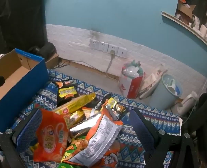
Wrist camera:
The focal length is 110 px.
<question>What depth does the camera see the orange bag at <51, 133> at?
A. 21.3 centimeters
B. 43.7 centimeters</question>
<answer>A. 21.3 centimeters</answer>
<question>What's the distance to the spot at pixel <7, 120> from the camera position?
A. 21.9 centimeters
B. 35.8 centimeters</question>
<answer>A. 21.9 centimeters</answer>
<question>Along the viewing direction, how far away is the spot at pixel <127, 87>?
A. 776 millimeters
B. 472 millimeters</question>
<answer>A. 776 millimeters</answer>
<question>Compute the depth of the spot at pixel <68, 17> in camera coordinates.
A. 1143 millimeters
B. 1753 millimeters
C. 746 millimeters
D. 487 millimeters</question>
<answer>C. 746 millimeters</answer>
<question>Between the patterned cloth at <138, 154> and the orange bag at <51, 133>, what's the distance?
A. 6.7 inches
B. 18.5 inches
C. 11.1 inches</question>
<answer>C. 11.1 inches</answer>
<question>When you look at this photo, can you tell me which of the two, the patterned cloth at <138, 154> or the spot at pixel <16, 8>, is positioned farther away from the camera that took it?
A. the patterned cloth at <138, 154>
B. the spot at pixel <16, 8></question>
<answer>B. the spot at pixel <16, 8></answer>
